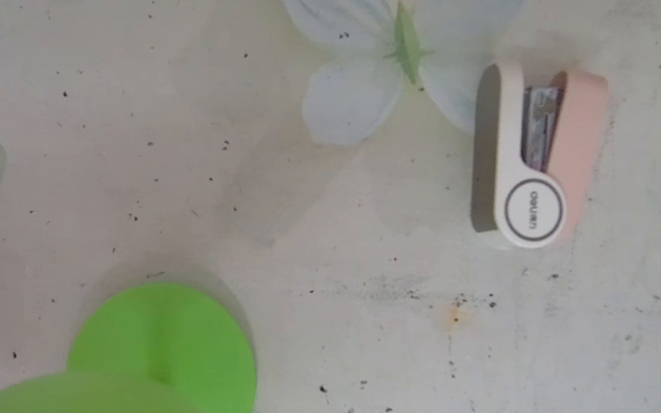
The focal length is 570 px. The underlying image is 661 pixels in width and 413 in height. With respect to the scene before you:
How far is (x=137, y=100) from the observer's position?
0.762 feet

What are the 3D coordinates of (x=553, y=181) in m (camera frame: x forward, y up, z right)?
(0.214, 0.007, 0.079)

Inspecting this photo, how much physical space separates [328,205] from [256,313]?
0.05 meters

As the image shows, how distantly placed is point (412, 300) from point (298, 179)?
0.07 meters

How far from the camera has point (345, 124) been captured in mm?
238

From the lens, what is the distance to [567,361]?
0.24 m

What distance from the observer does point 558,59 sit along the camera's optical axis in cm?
24.7

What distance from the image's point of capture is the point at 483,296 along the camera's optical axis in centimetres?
23.6

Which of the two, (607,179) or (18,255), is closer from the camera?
(18,255)

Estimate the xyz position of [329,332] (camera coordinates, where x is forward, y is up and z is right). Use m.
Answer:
(0.230, -0.049, -0.001)

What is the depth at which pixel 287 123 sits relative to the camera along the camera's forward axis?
0.774 feet

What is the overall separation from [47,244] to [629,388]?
24.4 cm

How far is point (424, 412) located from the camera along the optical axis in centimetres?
23.0

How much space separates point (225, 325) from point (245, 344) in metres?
0.01

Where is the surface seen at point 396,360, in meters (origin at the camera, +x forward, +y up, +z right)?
(0.231, -0.060, 0.026)

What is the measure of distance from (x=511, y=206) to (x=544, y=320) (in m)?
0.05

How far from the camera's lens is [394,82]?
241 millimetres

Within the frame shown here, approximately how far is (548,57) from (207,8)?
141 mm

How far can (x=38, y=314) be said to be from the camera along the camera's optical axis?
221 millimetres
